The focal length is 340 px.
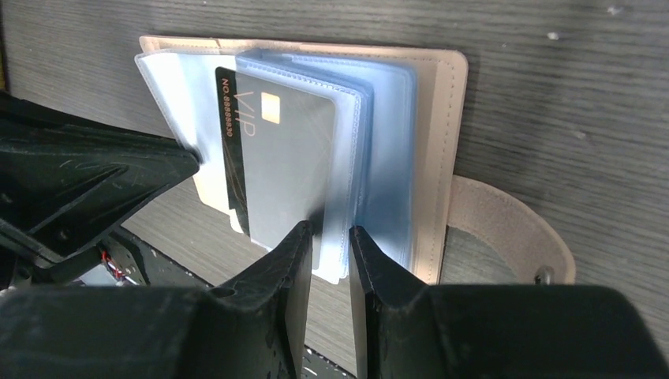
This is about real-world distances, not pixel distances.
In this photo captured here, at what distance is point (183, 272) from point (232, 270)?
0.094m

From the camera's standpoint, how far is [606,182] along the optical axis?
0.094 m

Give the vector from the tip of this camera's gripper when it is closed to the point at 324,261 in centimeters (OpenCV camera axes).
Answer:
(-0.2, 1.6, 1.0)

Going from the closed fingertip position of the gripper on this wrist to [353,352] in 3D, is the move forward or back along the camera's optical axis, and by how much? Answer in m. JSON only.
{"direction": "forward", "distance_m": 0.074}

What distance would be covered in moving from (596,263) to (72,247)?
22.0 centimetres

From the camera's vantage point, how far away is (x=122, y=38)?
0.619ft

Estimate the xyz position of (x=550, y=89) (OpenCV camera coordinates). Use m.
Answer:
(0.057, -0.027, 0.091)

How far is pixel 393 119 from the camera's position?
11.2cm

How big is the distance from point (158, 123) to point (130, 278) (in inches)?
11.16

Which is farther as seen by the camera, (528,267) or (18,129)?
(18,129)

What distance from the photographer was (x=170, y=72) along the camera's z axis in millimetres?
159

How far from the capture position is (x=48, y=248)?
15.5 centimetres

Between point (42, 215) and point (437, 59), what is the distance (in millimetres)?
178

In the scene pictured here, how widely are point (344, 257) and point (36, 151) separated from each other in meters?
0.135

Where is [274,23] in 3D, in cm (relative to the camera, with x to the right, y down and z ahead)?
(-2.4, -6.4, 12.9)

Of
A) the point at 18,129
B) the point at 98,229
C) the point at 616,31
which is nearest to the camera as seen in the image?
the point at 616,31

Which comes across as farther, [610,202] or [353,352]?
[353,352]

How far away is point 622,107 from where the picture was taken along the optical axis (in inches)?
3.32

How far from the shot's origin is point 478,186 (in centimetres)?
11.4

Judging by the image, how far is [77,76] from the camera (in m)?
0.244

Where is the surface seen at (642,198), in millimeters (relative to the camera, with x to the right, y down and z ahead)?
(83, 2, 92)

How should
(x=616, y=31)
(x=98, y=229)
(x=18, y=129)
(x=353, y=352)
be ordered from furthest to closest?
(x=353, y=352)
(x=98, y=229)
(x=18, y=129)
(x=616, y=31)

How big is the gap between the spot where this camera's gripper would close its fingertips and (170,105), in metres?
0.100

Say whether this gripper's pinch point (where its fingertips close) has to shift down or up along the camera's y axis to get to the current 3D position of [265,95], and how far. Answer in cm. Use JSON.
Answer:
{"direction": "up", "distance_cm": 5.2}

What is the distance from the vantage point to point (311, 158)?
0.432 ft

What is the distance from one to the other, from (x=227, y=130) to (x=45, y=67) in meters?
0.229

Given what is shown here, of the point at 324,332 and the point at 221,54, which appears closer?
the point at 221,54
